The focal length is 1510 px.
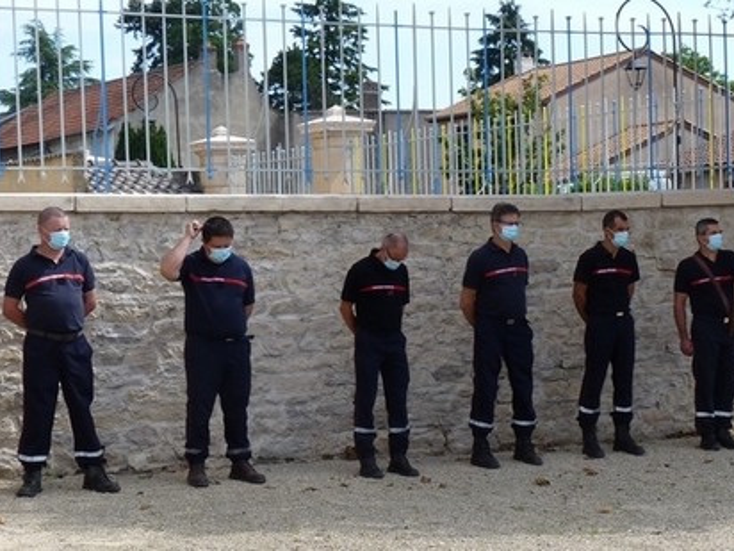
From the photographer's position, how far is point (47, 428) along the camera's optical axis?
8791 millimetres

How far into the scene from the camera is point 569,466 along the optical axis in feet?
33.0

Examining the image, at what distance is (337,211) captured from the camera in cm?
1025

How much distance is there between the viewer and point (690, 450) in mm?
10770

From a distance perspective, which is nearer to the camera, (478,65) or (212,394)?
(212,394)

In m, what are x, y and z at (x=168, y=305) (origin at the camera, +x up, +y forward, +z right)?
(-0.20, 9.77, -1.29)

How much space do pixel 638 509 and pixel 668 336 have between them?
3121 mm

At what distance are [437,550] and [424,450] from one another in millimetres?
3304

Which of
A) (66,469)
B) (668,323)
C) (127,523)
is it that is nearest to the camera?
(127,523)

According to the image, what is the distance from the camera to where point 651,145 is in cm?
1166

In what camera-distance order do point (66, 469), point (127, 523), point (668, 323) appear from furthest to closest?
1. point (668, 323)
2. point (66, 469)
3. point (127, 523)

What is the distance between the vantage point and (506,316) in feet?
32.8

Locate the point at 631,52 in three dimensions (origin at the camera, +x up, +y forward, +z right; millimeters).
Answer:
(1690, 11478, 2007)

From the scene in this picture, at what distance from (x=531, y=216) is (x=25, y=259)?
3.86 m

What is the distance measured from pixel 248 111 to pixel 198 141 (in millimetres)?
405

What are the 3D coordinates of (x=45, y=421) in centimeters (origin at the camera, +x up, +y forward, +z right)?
(-85, 878, -187)

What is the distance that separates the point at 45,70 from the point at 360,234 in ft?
7.76

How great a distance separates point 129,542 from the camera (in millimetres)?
7401

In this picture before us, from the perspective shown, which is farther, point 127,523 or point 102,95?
point 102,95

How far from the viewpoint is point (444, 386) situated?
10.7m

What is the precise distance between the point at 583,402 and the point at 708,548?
3.25 m

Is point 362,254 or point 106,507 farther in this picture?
point 362,254

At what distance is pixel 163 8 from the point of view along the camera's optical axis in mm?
9774
